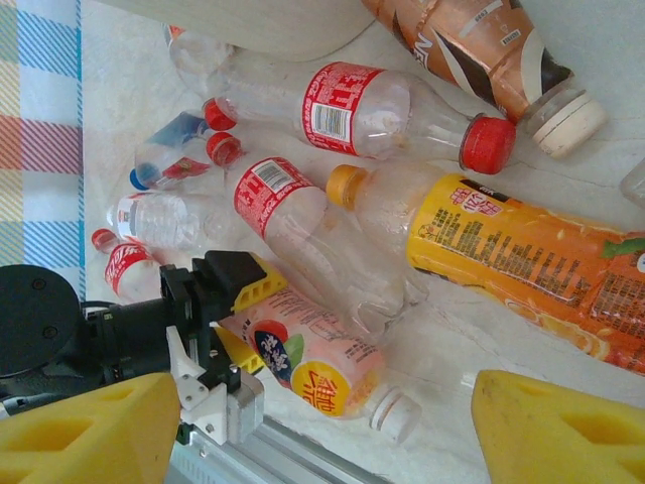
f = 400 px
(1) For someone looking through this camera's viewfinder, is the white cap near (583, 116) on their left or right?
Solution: Right.
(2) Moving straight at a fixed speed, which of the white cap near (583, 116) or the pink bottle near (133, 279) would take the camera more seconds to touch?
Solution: The pink bottle.
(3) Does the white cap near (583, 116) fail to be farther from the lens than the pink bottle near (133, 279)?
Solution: Yes.
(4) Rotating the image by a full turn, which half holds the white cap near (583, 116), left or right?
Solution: Right.
